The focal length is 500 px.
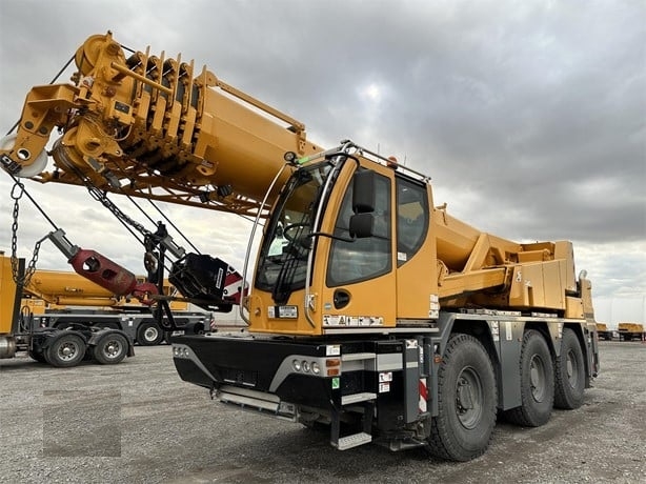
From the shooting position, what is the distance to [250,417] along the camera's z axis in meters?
7.16

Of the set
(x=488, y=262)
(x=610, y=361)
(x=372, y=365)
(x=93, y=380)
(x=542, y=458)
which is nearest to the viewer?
(x=372, y=365)

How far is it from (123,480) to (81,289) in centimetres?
1573

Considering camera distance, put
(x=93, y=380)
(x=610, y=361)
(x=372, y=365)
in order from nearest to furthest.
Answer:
(x=372, y=365), (x=93, y=380), (x=610, y=361)

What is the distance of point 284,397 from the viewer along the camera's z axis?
4312mm

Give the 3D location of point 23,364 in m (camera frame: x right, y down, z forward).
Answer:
(-8.47, 3.47, 14.16)

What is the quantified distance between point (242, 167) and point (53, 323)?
15.3m

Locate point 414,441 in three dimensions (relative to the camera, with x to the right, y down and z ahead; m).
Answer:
(0.89, 1.94, 4.87)

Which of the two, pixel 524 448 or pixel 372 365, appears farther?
pixel 524 448

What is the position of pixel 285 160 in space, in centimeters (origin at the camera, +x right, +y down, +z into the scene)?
(-38, -84, 513)

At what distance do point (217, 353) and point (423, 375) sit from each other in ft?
6.63

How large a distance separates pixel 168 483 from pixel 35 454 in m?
1.99

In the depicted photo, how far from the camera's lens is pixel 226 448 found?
5711 millimetres

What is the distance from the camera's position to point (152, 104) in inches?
183

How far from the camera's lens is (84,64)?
4594 mm

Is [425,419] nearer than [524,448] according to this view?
Yes

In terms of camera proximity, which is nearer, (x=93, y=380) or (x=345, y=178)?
(x=345, y=178)

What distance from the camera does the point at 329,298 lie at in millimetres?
4273

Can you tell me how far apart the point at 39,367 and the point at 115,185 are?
11.0 meters

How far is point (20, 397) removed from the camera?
9.10 m

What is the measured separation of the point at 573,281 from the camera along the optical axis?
9242 millimetres

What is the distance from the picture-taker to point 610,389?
10422 millimetres

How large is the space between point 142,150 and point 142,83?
63 cm
